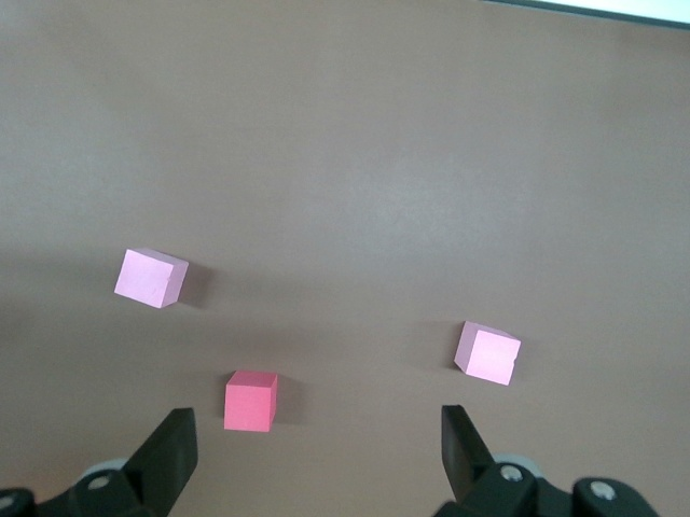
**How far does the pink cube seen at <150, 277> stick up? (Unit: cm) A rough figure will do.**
6cm

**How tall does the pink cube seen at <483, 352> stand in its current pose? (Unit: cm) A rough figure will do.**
6cm

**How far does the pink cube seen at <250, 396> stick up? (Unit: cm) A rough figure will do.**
6cm

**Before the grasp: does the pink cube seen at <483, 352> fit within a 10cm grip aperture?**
yep

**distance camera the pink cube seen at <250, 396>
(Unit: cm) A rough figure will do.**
54cm

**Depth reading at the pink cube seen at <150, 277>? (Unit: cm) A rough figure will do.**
53cm

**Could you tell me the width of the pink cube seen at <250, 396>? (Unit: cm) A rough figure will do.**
6cm

